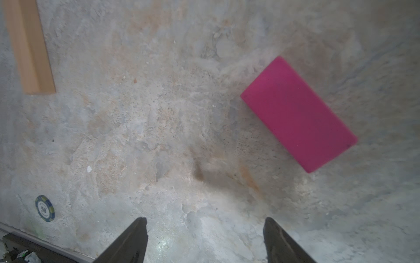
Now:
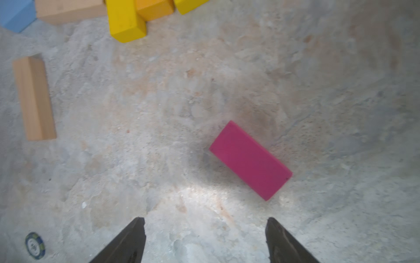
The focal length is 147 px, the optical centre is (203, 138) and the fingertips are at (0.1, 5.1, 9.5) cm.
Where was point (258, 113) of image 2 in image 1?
[315, 46]
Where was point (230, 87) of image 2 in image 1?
[276, 8]
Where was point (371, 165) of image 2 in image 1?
out of view
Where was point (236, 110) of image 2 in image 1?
[281, 43]
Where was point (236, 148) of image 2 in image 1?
[280, 94]
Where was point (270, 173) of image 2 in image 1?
[325, 134]
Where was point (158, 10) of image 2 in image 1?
out of view
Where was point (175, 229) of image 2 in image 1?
[189, 200]
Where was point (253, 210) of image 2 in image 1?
[291, 181]
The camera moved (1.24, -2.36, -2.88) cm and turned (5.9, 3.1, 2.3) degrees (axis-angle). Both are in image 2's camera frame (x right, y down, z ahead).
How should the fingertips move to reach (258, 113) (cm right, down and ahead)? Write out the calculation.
Same point in image 1: (315, 46)
Lens distortion: small
Without the rotation = (315, 46) rotated by (-5.9, -3.1, -2.3) degrees = (294, 65)
Parallax in y = 65 - 113 = -48 px
Pixels from centre = 65 - 138 = -73 px
Depth = (focal length * move down - pixels from centre * move ahead) / parallax = (147 * (-2.36) - (-73) * (-2.88)) / (-48) = (-346.92 - 210.24) / (-48) = -557.16 / (-48) = 11.6 cm
Right of the camera = (x - centre x) * depth / focal length = (258 - 203) * 11.6 / 147 = 4.3 cm
Down from the camera = (y - centre y) * depth / focal length = (113 - 138) * 11.6 / 147 = -2.0 cm
Offset = (right, down, depth) - fingertips = (4.3, -2.0, 11.6) - (0.1, 5.1, 9.5) = (4.2, -7.1, 2.1) cm
Between the fingers? no
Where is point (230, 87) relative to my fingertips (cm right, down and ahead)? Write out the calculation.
Same point in image 1: (276, 8)
Lens distortion: small
Without the rotation = (276, 8) rotated by (-5.9, -3.1, -2.3) degrees = (257, 33)
Parallax in y = 33 - 87 = -54 px
Pixels from centre = 33 - 138 = -105 px
Depth = (focal length * move down - pixels from centre * move ahead) / parallax = (147 * (-2.36) - (-105) * (-2.88)) / (-54) = (-346.92 - 302.4) / (-54) = -649.32 / (-54) = 12.0 cm
Right of the camera ~ 2.2 cm
Down from the camera ~ -3.9 cm
Offset = (right, down, depth) - fingertips = (2.2, -3.9, 12.0) - (0.1, 5.1, 9.5) = (2.1, -9.0, 2.5) cm
Between the fingers? no
